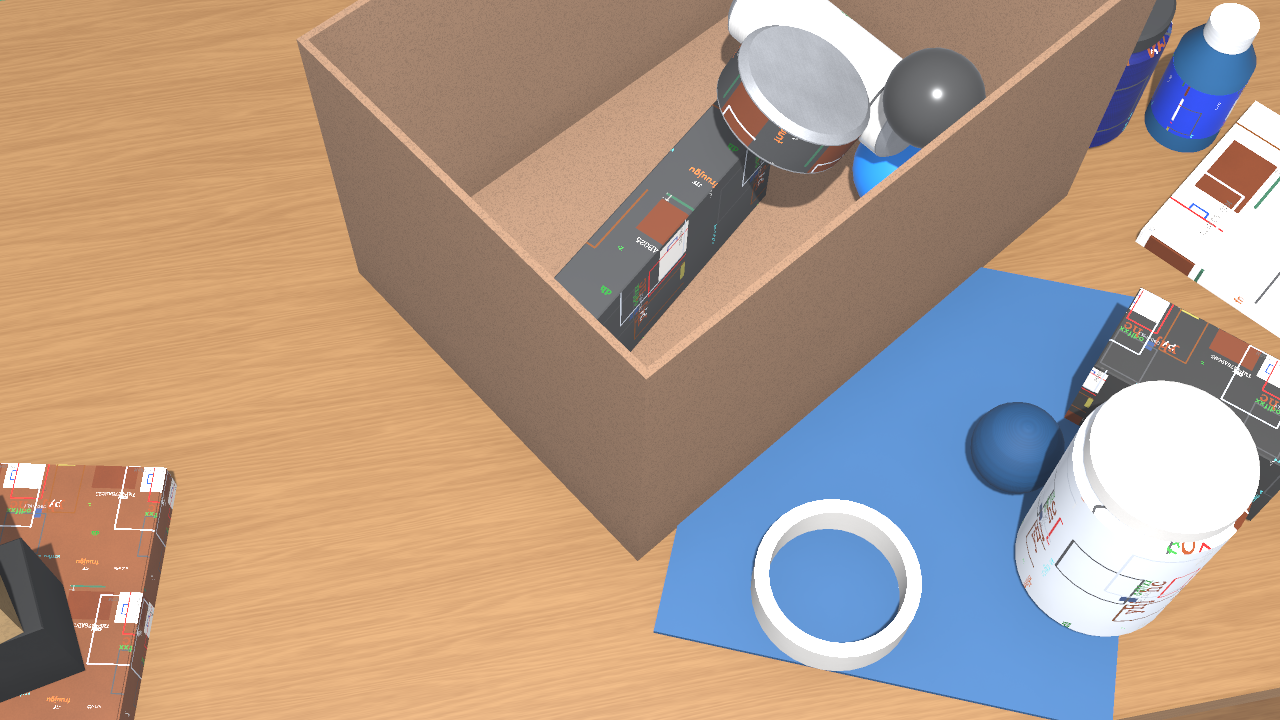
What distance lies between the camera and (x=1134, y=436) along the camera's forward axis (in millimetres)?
745

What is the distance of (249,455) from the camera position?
897 millimetres

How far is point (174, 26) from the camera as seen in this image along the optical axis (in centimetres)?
105.3

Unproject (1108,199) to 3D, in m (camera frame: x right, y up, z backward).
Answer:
(0.306, 0.105, -0.997)

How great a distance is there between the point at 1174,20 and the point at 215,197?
2.193 ft

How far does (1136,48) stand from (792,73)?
0.760 feet

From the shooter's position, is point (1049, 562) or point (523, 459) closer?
point (1049, 562)

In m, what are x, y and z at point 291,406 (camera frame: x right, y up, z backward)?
(-0.208, -0.028, -0.913)

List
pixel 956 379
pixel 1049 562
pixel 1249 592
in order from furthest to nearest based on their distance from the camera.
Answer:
pixel 956 379, pixel 1249 592, pixel 1049 562

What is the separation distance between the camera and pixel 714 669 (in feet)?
2.756

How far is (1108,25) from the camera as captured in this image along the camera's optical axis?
0.805 metres

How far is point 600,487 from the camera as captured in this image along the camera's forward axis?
837 mm

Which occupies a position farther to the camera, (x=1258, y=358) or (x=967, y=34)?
(x=967, y=34)

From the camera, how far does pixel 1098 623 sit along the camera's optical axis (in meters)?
0.828

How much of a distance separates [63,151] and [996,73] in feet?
1.991

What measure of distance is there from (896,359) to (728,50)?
0.259m

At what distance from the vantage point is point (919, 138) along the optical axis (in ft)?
2.772
